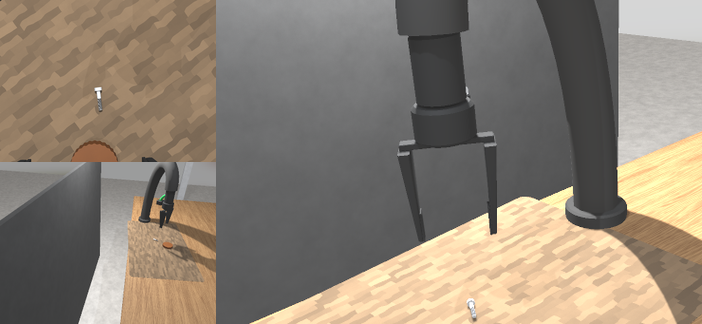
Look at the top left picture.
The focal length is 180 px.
<question>What depth does the camera see the bolt at [99, 97] at?</question>
<answer>Roughly 22.9 centimetres from the viewpoint.</answer>
<question>Pixel [64, 134] is how far from the camera?</question>
<answer>That's 23.4 centimetres.</answer>
<question>Q: distance between pixel [211, 107] and the bolt at [99, 97]?</question>
<answer>Around 15.0 centimetres.</answer>
<question>How far off is pixel [160, 77] from pixel [80, 39]?</question>
<answer>Around 11.6 centimetres, point to point.</answer>
<question>Find the real distance, not the image one, between pixel [14, 153] and pixel [64, 134].</question>
<answer>Straight line: 6.8 centimetres.</answer>
<question>i need the depth for pixel [211, 107]</question>
<answer>Pixel [211, 107] sits about 24.1 centimetres away.</answer>
<question>What's the 3D distance pixel [48, 30] to pixel [97, 40]?</question>
<answer>Roughly 6.4 centimetres.</answer>
<question>Is the gap between the camera and pixel [48, 30] smaller than 10 centimetres? Answer yes or no.</question>
<answer>No</answer>
